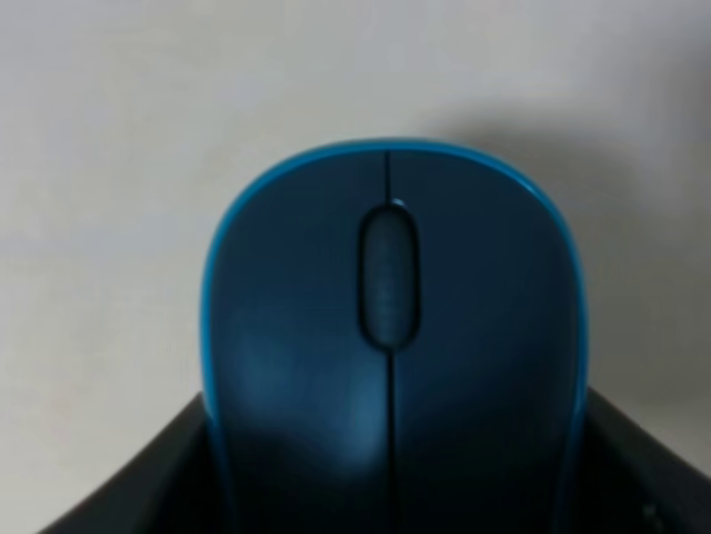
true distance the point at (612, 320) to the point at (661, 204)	4 cm
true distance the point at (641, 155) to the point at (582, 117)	2 cm
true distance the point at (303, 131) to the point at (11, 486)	15 cm
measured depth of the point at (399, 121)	19 cm
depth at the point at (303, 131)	19 cm
